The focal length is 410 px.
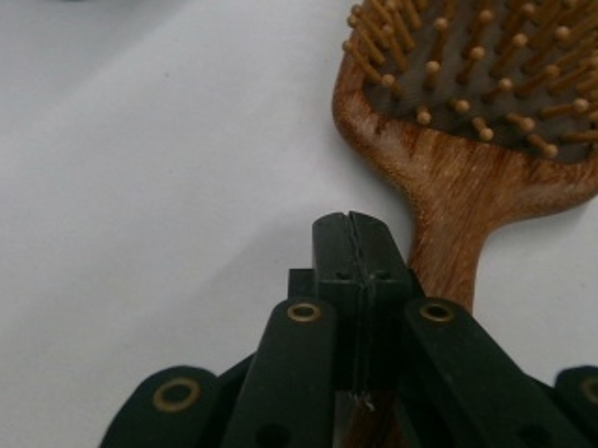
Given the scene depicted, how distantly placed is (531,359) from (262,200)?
0.08 meters

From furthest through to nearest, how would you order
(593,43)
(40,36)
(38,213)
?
(40,36), (38,213), (593,43)

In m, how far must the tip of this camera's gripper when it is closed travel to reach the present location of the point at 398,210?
0.02

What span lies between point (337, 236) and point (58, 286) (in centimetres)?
7.8

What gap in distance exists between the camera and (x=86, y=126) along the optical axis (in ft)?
0.43

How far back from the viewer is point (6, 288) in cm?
11.0

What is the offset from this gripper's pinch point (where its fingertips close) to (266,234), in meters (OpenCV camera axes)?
(-0.021, -0.005, 0.002)

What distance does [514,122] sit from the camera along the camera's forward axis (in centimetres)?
9.6

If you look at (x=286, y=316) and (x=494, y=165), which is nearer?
(x=286, y=316)

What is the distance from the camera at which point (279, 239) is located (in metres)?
0.12

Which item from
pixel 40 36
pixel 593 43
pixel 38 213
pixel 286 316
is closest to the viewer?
pixel 286 316

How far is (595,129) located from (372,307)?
0.238ft

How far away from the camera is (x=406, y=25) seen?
0.10m

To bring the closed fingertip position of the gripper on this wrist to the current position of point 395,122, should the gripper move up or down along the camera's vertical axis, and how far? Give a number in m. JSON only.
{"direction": "up", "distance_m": 0.033}

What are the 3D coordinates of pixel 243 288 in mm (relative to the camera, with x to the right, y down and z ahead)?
(-15, 17, 110)

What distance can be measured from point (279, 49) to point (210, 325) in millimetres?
96

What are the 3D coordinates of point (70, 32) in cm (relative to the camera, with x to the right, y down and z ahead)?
(-8.2, -6.8, 14.5)

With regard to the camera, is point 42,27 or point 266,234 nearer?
point 266,234

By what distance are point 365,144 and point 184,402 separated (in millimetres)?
70

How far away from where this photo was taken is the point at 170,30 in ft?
0.48

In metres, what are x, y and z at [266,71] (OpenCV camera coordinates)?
(-0.011, -0.052, 0.138)

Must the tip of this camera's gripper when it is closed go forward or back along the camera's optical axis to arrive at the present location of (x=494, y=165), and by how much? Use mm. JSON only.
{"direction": "back", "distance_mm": 18}

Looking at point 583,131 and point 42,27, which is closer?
point 583,131

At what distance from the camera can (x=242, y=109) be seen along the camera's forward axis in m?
0.13

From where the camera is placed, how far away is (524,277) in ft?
0.36

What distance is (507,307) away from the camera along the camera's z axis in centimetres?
10.8

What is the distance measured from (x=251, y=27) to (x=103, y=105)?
58mm
